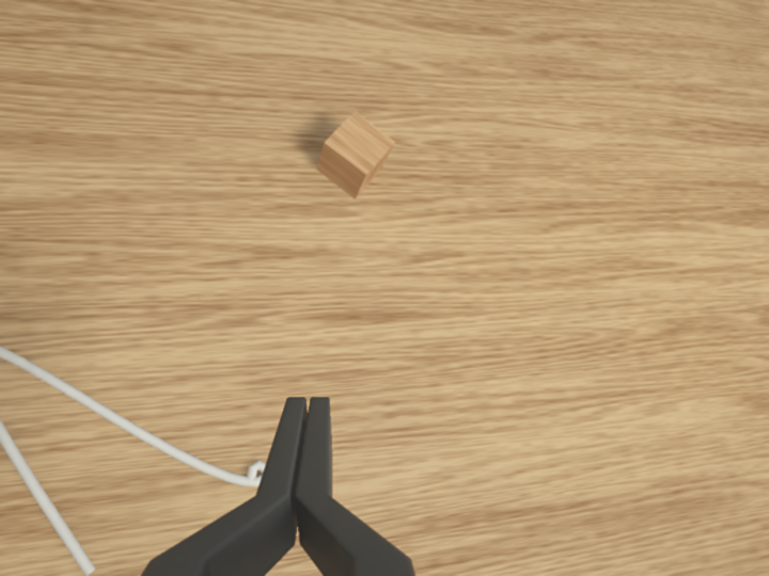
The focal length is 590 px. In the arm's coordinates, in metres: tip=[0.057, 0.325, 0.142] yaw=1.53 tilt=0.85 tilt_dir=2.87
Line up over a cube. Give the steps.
Cube: at (355, 155)
Going straight down, the gripper lands at: (257, 464)
Error right in the picture ≈ 0.045 m
Error up in the picture ≈ 0.176 m
Picture right, in the arm's axes = (cos(yaw), sin(yaw)) = (cos(1.53), sin(1.53)) = (0.041, 0.999)
Picture up, in the arm's axes = (-sin(yaw), cos(yaw)) = (-0.999, 0.041)
Move = error right × picture right + error up × picture up = 0.045 × (0.041, 0.999) + 0.176 × (-0.999, 0.041) = (-0.174, 0.052) m
New position = tip + move = (0.057, 0.325) + (-0.174, 0.052) = (-0.117, 0.377) m
Distance to move = √((-0.174)² + 0.052²) = 0.182 m
Lined up before the move (within 0.02 m)? 0.182 ≥ 0.02, so no
